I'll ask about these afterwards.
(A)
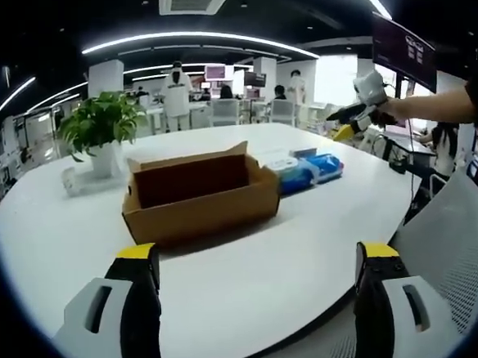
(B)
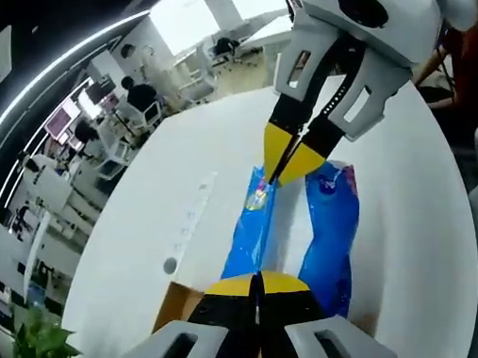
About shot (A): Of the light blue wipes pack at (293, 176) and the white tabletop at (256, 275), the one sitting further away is the light blue wipes pack.
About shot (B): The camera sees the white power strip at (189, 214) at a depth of 47 cm.
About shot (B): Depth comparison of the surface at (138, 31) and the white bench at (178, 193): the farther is the surface at (138, 31).
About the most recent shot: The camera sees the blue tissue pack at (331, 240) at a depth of 11 cm.
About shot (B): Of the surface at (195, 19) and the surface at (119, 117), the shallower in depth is the surface at (119, 117).
